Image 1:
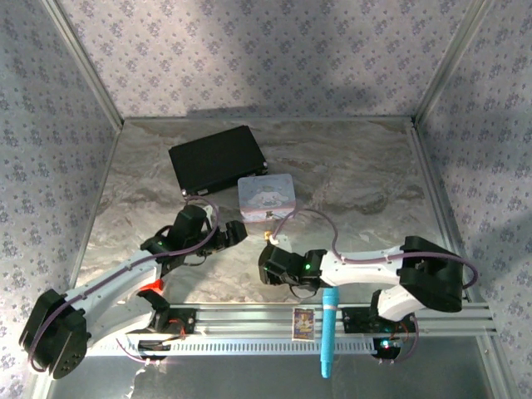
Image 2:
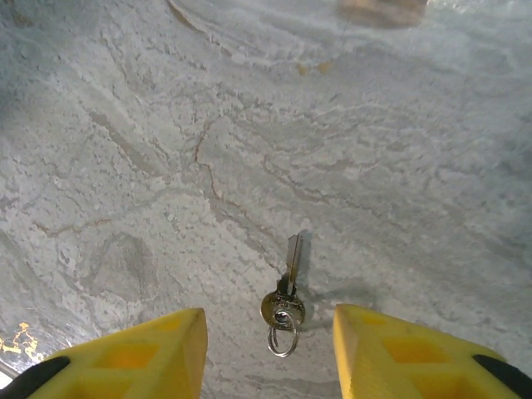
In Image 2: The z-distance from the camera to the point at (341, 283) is one hundred eleven millimetres.
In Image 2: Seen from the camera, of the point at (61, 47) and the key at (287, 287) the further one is the point at (61, 47).
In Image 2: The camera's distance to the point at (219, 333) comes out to one hundred twenty-six millimetres.
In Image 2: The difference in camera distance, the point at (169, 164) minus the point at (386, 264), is twenty-six millimetres.
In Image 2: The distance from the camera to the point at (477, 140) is ninety-nine millimetres.
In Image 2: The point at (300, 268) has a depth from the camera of one hundred sixteen millimetres.
